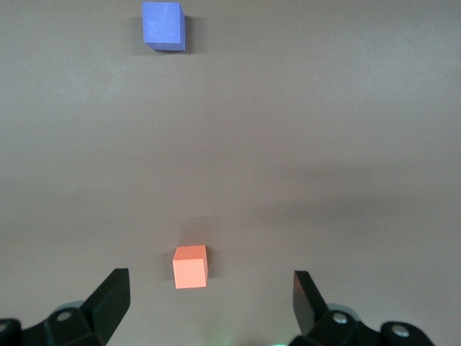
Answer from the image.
How far left/right must the TCP travel to sit in line with the orange block at 189,259? Roughly is fine.
left 7 cm

What's the sideways correction so the jaws line up with the blue block at 163,23? Roughly is fine.
left 9 cm

How far is it, along the gripper's heading, from the fingertips to the orange block at 189,259? Roughly is fine.
about 36 cm

how much further forward from fingertips to the blue block at 163,23
Roughly is fine.
about 31 cm

